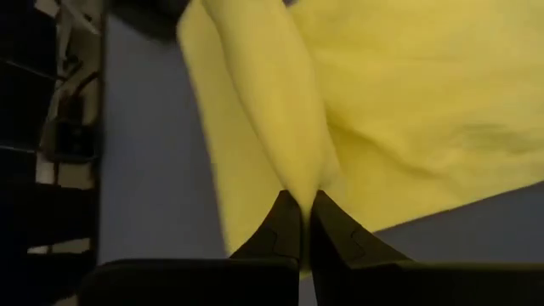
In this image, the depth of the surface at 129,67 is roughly 13.2in.
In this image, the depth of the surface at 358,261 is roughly 2.2in.
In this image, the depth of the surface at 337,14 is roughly 7.9in.
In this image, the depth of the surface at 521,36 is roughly 6.3in.
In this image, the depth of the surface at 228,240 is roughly 9.2in.
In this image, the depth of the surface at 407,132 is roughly 7.0in.
